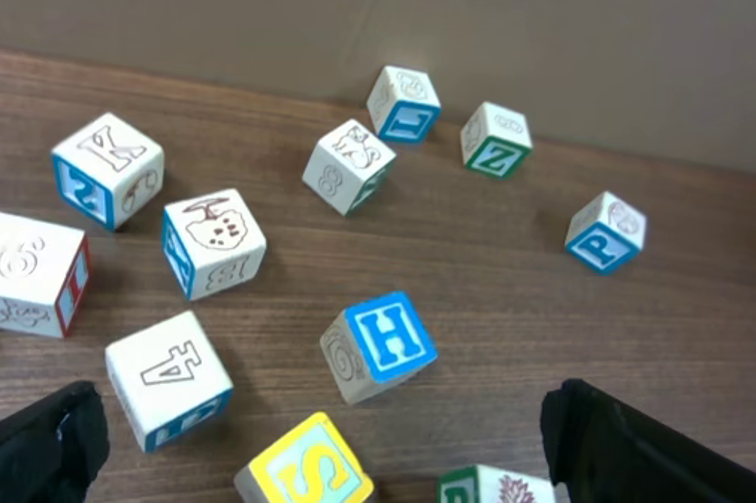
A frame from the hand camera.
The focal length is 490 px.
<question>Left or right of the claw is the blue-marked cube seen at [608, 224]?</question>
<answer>Right.</answer>
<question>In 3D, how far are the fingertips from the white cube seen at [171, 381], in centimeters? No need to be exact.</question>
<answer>7 cm.</answer>
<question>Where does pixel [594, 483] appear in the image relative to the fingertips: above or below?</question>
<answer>Below.</answer>
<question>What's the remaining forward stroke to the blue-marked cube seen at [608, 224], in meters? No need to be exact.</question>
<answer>0.17 m.</answer>
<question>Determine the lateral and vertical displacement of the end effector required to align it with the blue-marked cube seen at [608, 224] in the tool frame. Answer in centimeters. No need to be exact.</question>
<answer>Right: 15 cm / down: 4 cm.</answer>
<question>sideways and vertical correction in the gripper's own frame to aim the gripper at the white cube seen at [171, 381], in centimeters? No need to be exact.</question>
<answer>Left: 5 cm / down: 3 cm.</answer>
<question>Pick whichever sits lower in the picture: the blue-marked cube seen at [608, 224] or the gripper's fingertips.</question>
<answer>The gripper's fingertips.</answer>
